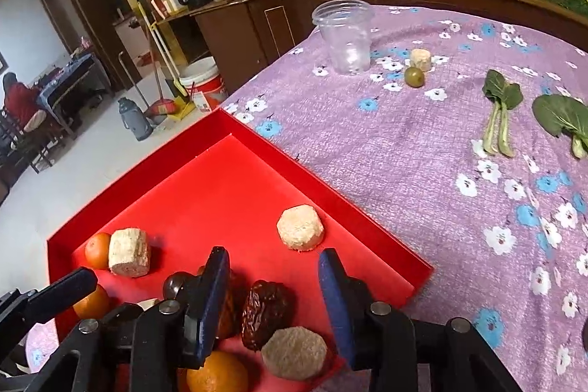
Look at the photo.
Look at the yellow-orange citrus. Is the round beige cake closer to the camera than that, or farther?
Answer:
farther
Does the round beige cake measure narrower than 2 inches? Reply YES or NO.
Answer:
YES
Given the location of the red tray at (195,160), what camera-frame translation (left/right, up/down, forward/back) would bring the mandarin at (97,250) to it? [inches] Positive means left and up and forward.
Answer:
-2.8, 3.2, 3.0
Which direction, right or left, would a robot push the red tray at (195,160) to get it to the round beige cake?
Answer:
right
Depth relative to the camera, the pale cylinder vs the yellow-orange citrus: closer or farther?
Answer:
farther
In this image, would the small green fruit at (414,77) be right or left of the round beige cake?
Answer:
right
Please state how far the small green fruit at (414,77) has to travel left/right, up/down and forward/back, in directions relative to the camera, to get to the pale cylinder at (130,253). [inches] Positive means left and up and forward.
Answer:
10.6, -6.8, -3.2
